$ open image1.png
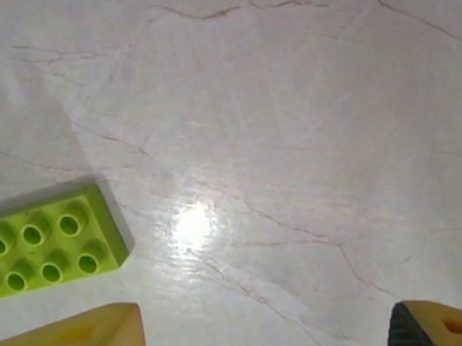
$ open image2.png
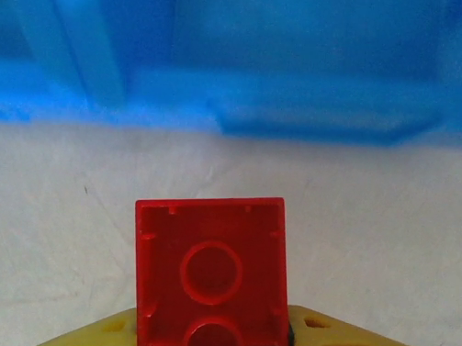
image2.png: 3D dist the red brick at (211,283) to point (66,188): 13 cm
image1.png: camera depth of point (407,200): 19 cm
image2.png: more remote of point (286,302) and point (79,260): point (79,260)
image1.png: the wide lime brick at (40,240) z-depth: 21 cm
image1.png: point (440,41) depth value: 16 cm
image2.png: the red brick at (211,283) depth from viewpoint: 7 cm
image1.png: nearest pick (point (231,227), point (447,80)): point (447,80)
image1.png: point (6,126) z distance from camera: 21 cm
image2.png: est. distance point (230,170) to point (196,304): 11 cm
